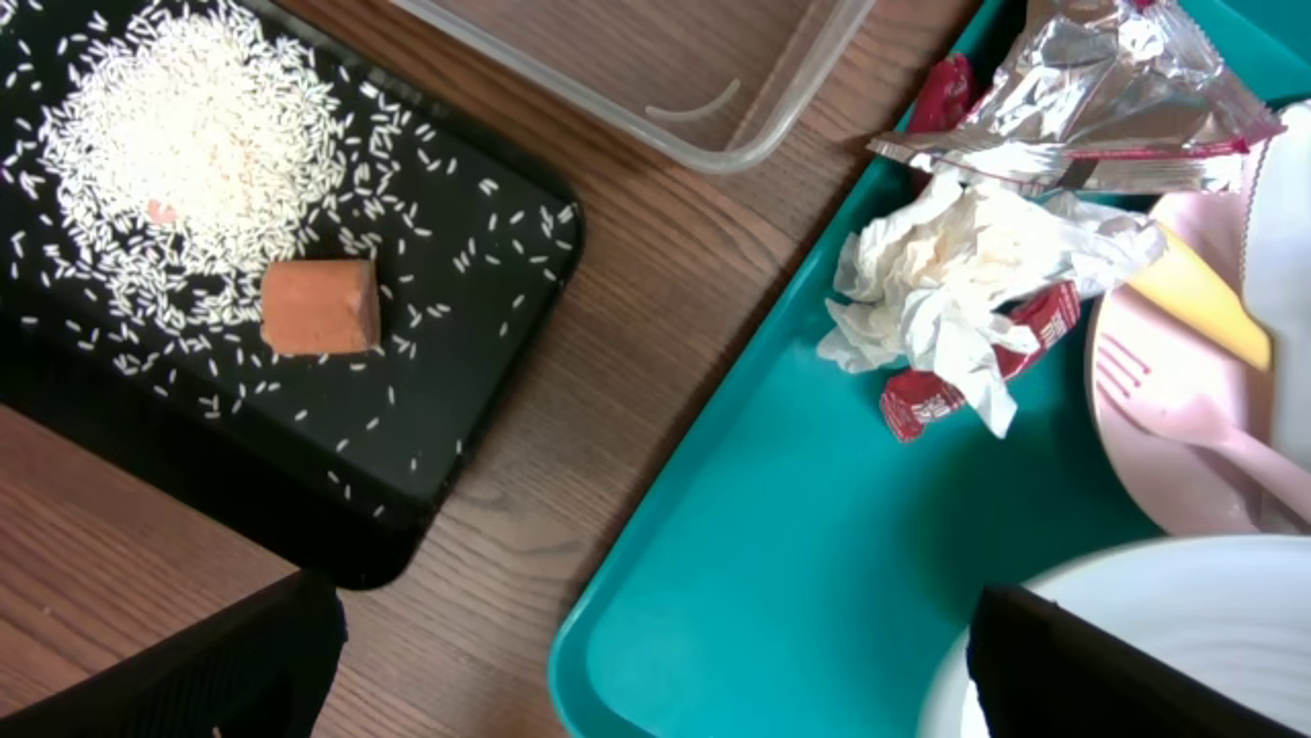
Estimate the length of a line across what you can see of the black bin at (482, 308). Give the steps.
Real span ≈ 19.0 cm
Edge pixels: (110, 459), (337, 43)
Span in pixels = √((337 - 110)² + (459 - 43)²) = 474 px
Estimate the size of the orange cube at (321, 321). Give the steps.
Real span ≈ 3.7 cm
Edge pixels: (321, 261), (321, 355)
Span in pixels = 355 - 261 = 94 px
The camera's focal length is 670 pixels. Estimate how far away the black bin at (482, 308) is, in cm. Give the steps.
Distance from the camera = focal length × real span / span in pixels = 670 × 19.0 / 474 = 26.9 cm
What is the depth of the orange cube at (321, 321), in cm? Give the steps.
Distance from the camera = focal length × real span / span in pixels = 670 × 3.7 / 94 = 26.4 cm
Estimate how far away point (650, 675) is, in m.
0.308
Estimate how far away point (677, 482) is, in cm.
28.7
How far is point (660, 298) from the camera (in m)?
0.279
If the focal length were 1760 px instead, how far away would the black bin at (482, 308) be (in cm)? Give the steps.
Distance from the camera = focal length × real span / span in pixels = 1760 × 19.0 / 474 = 70.5 cm
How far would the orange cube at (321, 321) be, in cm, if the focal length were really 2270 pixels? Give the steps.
Distance from the camera = focal length × real span / span in pixels = 2270 × 3.7 / 94 = 89.4 cm
